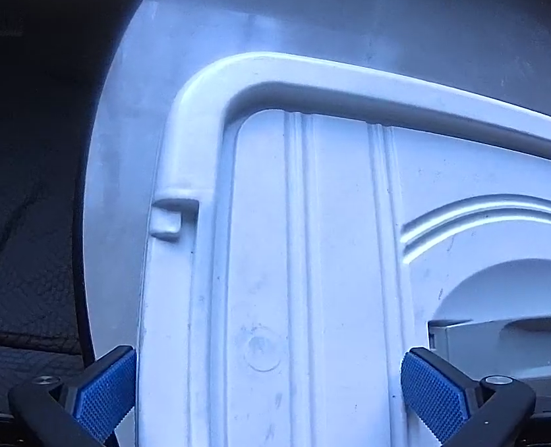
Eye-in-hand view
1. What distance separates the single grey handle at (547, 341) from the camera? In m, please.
0.165
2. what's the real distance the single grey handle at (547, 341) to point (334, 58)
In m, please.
0.354
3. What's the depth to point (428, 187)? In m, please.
0.175
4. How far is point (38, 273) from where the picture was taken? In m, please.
0.587
